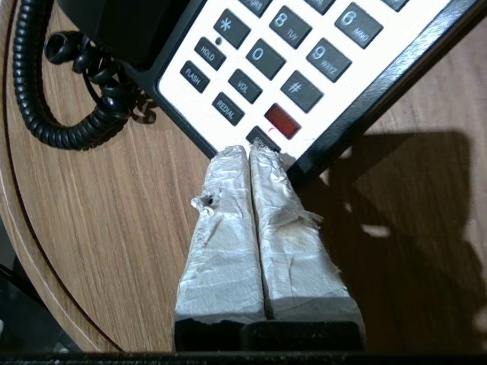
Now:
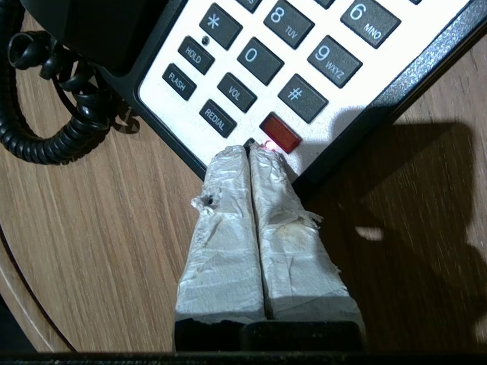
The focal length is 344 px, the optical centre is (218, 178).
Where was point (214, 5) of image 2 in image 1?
[226, 10]
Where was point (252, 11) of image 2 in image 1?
[259, 16]
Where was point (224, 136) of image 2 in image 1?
[233, 124]
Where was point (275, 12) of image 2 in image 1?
[279, 17]
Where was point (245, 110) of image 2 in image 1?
[252, 102]
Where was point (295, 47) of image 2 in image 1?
[295, 47]
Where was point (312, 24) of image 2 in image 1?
[310, 28]
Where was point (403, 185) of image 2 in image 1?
[387, 171]
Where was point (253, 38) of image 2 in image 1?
[260, 39]
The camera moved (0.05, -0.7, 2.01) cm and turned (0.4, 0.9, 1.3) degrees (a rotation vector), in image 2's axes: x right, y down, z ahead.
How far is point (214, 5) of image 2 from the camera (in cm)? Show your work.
Match in image 1: (226, 10)
Lens distortion: small
Without the rotation = (226, 10) rotated by (-0.4, -0.9, -1.3) degrees = (217, 13)
Parallax in y = 13 - 5 = 8 px, too small to triangulate
Depth: about 12.8 cm
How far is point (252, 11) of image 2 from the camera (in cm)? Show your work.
Match in image 1: (259, 16)
Lens distortion: small
Without the rotation = (259, 16) rotated by (-0.4, -0.9, -1.3) degrees = (250, 18)
Parallax in y = 18 - 11 = 7 px, too small to triangulate
Depth: about 12.3 cm
